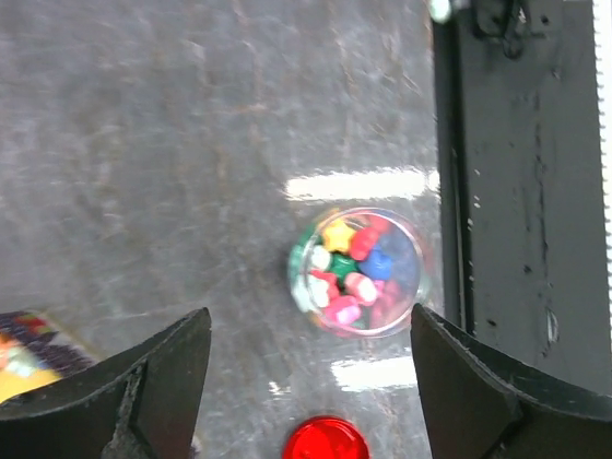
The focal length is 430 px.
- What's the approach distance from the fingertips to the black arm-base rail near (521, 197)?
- Approx. 175 mm.
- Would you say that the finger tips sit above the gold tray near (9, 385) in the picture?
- Yes.
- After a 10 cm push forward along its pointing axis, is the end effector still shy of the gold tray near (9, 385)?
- no
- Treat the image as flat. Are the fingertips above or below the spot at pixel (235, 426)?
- In the image, the fingertips are above the spot at pixel (235, 426).
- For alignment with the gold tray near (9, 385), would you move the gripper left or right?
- Hmm, left.
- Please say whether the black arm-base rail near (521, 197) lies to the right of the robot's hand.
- yes
